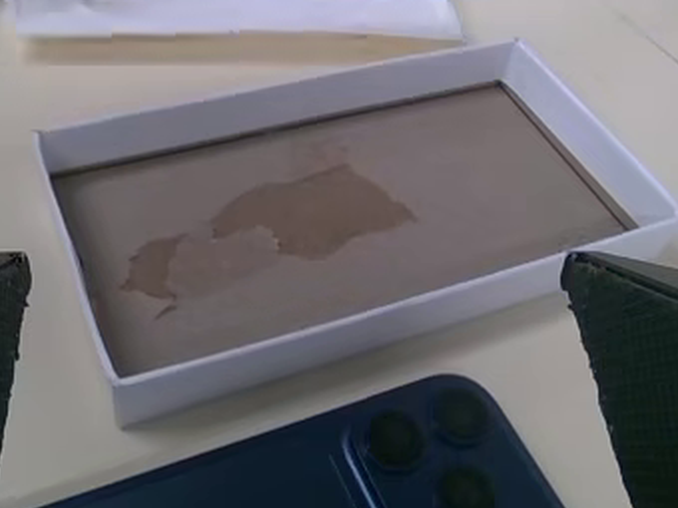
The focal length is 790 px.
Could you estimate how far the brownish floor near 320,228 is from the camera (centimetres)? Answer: 23.6
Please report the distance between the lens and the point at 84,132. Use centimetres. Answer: 24.2
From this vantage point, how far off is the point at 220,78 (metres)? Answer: 0.276
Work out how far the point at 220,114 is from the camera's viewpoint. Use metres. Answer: 0.255
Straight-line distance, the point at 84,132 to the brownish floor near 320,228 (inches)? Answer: 3.2
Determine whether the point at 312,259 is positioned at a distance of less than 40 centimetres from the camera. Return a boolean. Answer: True
